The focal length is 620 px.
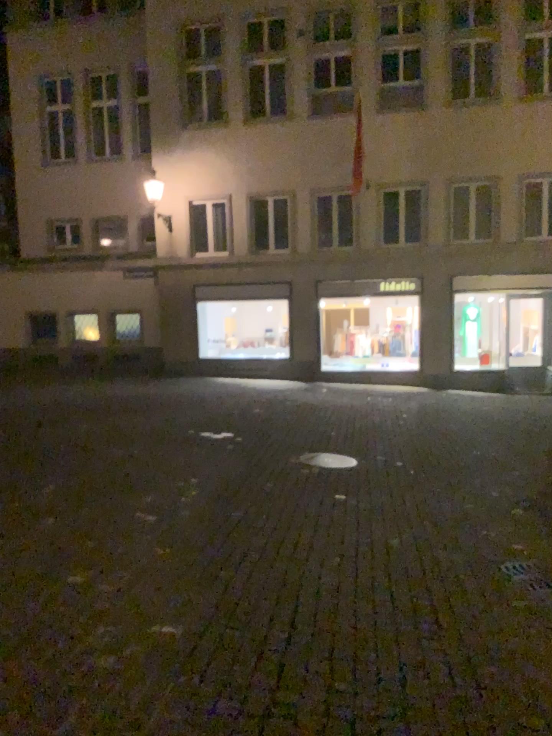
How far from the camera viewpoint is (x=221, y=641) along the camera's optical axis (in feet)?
10.4

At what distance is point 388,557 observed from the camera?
176 inches

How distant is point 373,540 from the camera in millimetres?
4828

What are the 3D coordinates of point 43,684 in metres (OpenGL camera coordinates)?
(-1.02, -1.43, -2.71)

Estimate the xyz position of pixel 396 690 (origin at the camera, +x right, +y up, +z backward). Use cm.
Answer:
(55, -149, -278)

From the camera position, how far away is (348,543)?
475 centimetres

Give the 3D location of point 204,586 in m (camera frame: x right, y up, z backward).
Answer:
(-0.44, -1.41, -3.83)

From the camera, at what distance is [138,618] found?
3.36m

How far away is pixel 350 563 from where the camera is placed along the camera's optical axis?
14.2 ft

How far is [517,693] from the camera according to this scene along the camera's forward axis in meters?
2.78

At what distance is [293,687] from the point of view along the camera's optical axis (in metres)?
2.79

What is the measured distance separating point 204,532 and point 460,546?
199 cm

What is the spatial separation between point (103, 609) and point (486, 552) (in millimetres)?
2808

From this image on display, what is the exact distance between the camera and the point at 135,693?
8.82 ft
